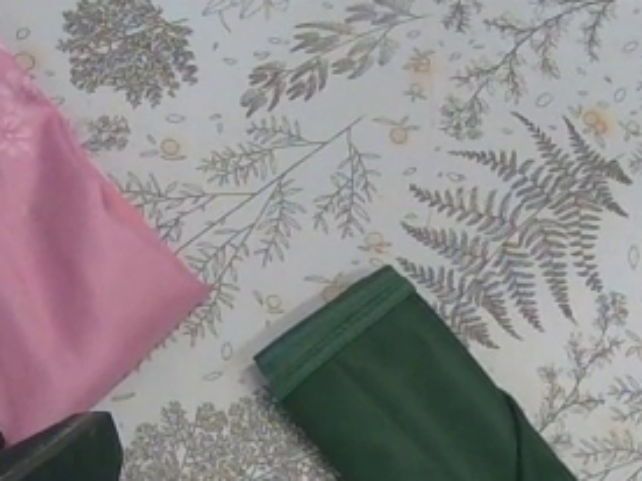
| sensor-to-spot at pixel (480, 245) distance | 43.0 cm |
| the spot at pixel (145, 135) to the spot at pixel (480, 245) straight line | 16.0 cm |
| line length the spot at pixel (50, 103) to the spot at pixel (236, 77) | 8.5 cm |
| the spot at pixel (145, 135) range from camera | 41.4 cm |
